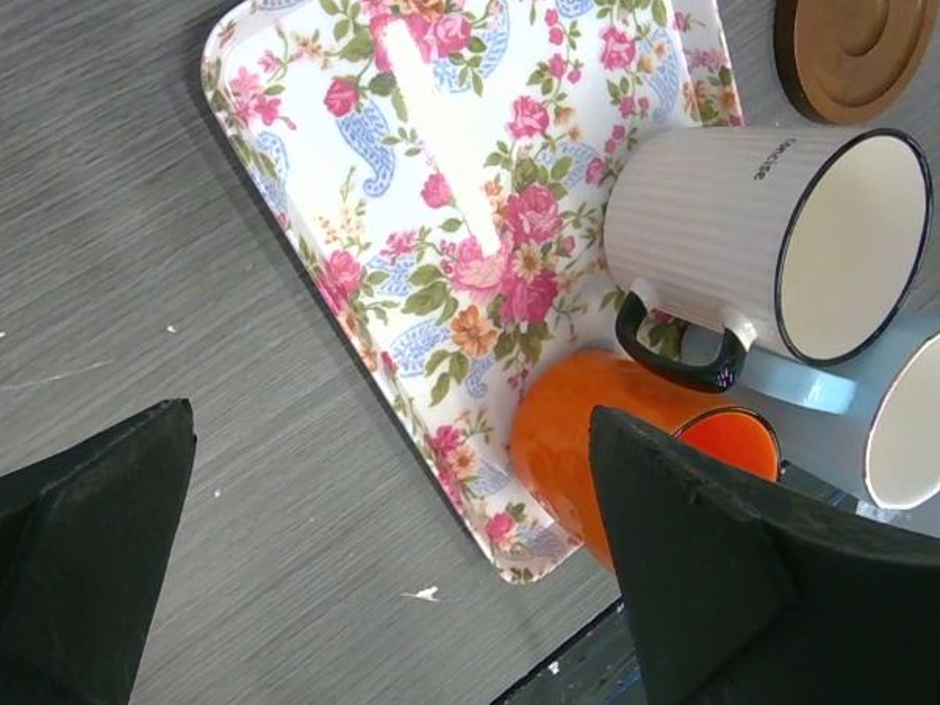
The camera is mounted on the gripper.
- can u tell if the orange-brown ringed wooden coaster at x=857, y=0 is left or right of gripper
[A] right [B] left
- [A] right
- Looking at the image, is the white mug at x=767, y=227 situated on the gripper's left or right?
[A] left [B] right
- [B] right
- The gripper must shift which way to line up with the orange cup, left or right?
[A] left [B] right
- [B] right
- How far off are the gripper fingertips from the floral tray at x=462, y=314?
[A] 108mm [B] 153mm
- [B] 153mm
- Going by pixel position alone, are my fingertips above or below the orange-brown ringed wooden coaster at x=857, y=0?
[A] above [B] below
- [B] below
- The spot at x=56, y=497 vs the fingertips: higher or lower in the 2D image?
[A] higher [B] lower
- [B] lower
